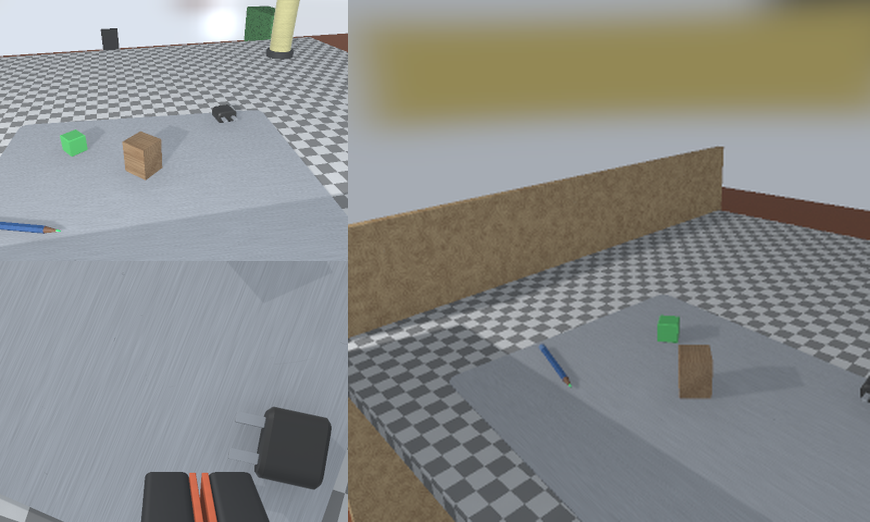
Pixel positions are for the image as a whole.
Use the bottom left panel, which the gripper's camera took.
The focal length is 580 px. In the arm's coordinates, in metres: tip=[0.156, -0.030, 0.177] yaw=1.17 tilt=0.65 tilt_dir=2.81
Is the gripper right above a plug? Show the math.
Plug: pixel (287, 446)
Where the gripper would land if lowered straight down: (172, 472)
Error right in the image: about 0.065 m
Error up in the image: about 0.015 m
Image right, in the arm's axes = (cos(yaw), sin(yaw)) = (cos(1.17), sin(1.17)) = (0.390, 0.921)
Image up, in the arm's axes = (-sin(yaw), cos(yaw)) = (-0.921, 0.390)
Move = error right * image right + error up * image up = 0.065 * (0.390, 0.921) + 0.015 * (-0.921, 0.390) = (0.012, 0.066) m
New position = tip + move = (0.156, -0.030) + (0.012, 0.066) = (0.168, 0.036) m
Length of the move = sqrt(0.012^2 + 0.066^2) = 0.067 m
Lined up (within 0.02 m)? 0.067 >= 0.02, so no
